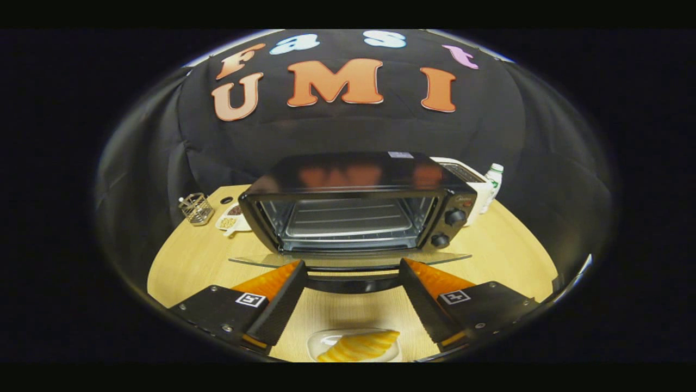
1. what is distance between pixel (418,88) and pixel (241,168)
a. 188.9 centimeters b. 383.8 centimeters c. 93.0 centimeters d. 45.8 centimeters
c
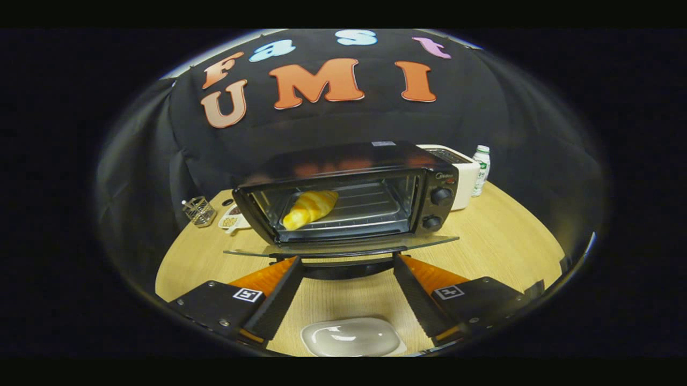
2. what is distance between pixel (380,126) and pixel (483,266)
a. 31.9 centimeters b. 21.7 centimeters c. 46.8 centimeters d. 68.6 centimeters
d
